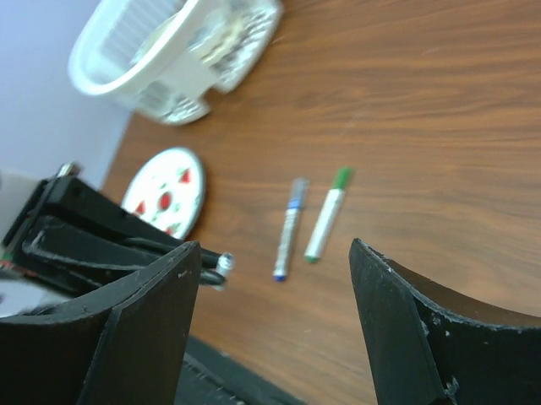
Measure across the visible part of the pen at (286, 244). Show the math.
True size ~ 13.4 cm
Opposite edges: (278, 280), (301, 178)
Size in pixels = sqrt((301 - 278)**2 + (280 - 178)**2) = 105 px
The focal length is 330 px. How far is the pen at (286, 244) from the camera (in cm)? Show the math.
Depth = focal length * true size / size in pixels = 330 * 13.4 / 105 = 42.1 cm
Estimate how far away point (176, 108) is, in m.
0.598
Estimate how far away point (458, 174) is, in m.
0.336
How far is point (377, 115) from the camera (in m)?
0.409
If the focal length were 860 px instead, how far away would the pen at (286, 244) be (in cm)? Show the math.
Depth = focal length * true size / size in pixels = 860 * 13.4 / 105 = 109.8 cm
